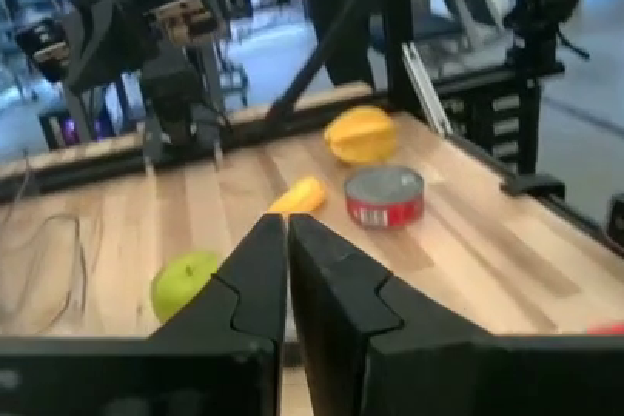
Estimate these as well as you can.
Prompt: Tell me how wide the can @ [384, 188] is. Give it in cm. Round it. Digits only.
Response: 8

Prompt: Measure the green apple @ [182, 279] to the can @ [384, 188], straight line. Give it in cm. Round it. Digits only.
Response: 25

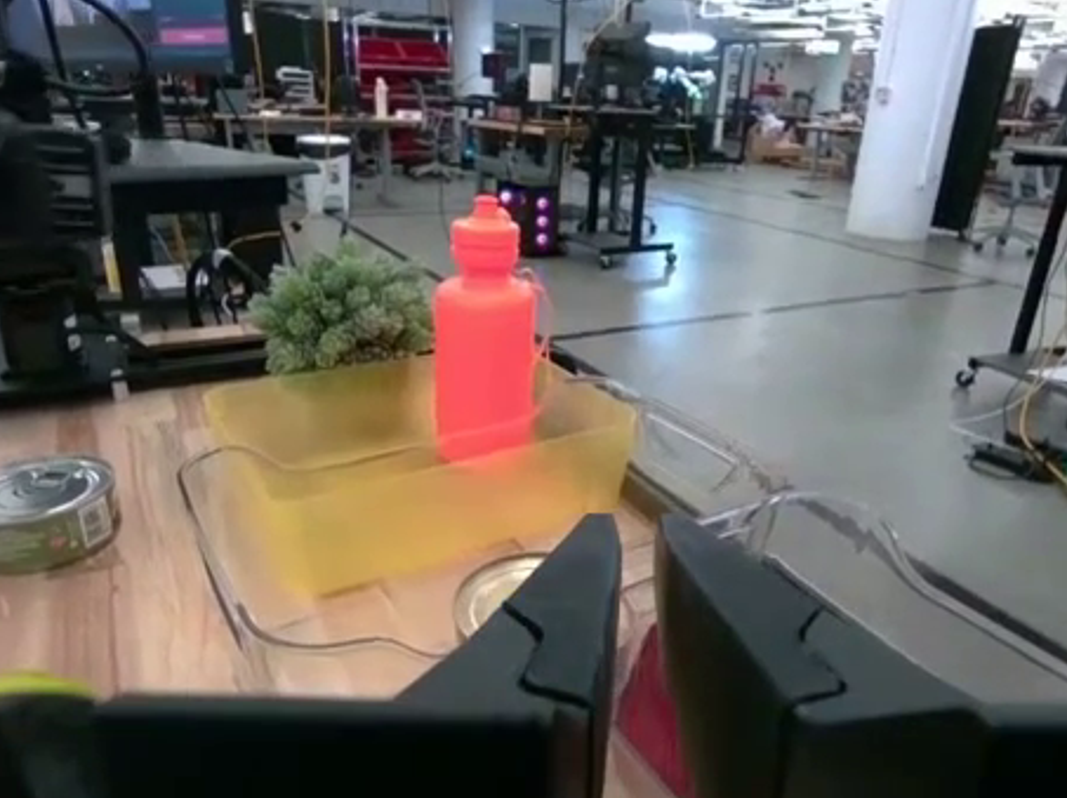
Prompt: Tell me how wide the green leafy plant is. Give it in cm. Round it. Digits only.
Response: 9

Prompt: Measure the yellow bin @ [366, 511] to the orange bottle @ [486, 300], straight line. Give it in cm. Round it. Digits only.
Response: 18

